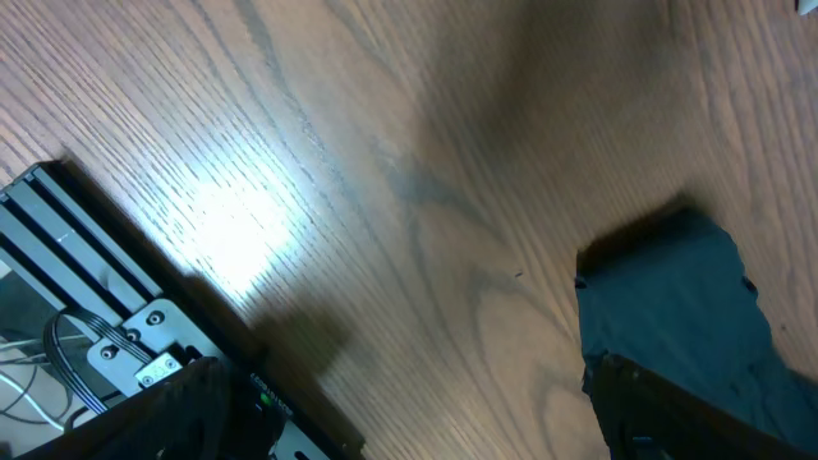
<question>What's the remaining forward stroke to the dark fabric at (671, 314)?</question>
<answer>About 17.9 centimetres.</answer>
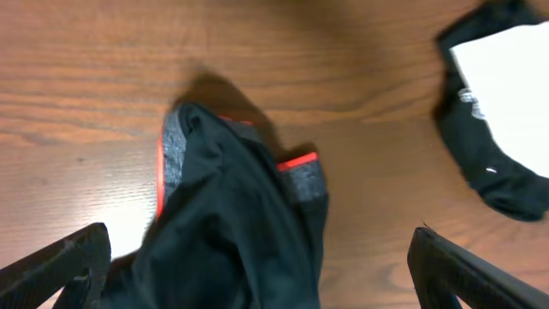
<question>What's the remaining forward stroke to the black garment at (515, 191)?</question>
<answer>About 22.2 centimetres.</answer>
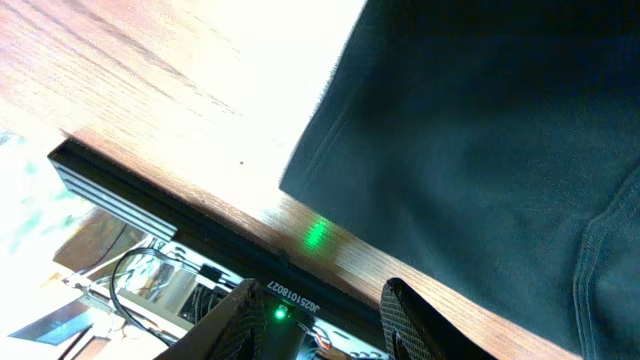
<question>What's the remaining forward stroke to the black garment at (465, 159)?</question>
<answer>About 3.5 centimetres.</answer>
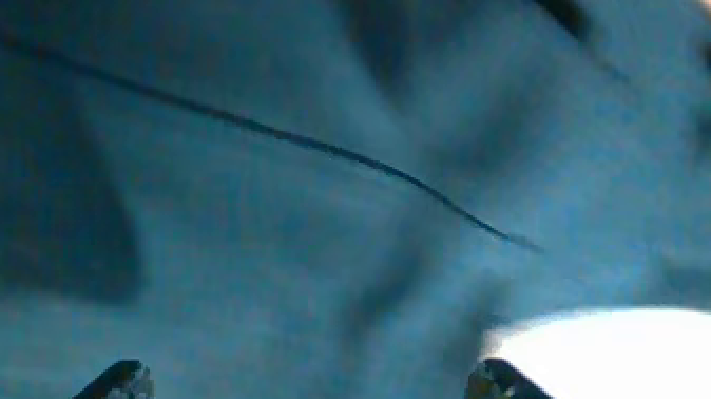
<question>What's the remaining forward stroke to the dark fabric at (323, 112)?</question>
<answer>About 4.9 centimetres.</answer>
